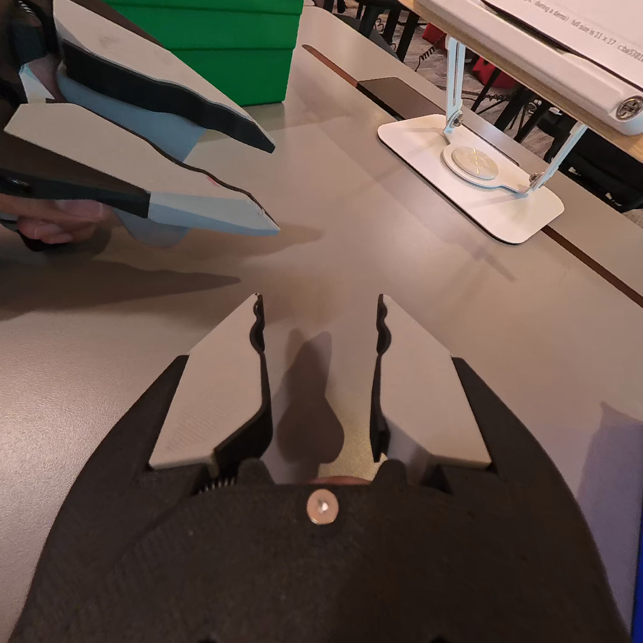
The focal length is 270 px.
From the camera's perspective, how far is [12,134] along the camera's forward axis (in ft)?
0.285

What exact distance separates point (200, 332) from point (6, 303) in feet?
0.349

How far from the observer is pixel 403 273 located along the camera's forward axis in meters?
0.234

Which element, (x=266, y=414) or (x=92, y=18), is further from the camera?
(x=92, y=18)

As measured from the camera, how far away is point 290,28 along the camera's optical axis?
27.0cm

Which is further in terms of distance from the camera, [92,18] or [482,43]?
[482,43]

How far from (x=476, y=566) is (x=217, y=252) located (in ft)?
0.691

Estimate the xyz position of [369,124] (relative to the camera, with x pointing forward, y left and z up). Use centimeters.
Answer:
(35.2, -6.3, 25.7)

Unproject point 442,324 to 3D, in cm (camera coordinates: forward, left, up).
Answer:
(21.6, -9.7, -0.2)

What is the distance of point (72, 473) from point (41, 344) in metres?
0.073

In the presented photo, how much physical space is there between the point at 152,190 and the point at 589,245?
17.58 inches

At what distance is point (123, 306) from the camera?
0.168 m

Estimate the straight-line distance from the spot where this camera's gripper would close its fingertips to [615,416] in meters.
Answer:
0.250

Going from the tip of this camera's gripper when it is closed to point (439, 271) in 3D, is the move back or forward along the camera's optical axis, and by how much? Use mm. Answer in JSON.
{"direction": "forward", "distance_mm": 93}

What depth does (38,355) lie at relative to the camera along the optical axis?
145mm

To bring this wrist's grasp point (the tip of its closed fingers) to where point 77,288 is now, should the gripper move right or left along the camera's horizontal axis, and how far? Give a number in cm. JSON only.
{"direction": "left", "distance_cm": 15.0}

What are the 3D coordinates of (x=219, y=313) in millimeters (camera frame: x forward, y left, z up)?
(179, 68, 5)

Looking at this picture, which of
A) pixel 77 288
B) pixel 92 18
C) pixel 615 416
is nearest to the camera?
pixel 92 18

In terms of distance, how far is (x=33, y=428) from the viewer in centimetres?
13.0

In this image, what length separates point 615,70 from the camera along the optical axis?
0.174 m

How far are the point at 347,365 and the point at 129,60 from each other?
7.38 inches

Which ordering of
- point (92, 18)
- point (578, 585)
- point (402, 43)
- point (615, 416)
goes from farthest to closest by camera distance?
point (402, 43) > point (615, 416) > point (92, 18) > point (578, 585)

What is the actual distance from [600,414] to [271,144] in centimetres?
30.6

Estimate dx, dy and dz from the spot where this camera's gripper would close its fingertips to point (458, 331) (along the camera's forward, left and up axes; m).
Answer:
(0.064, -0.111, -0.023)

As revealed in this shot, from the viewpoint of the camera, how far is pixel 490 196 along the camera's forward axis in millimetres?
322

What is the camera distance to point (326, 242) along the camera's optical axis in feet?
0.762
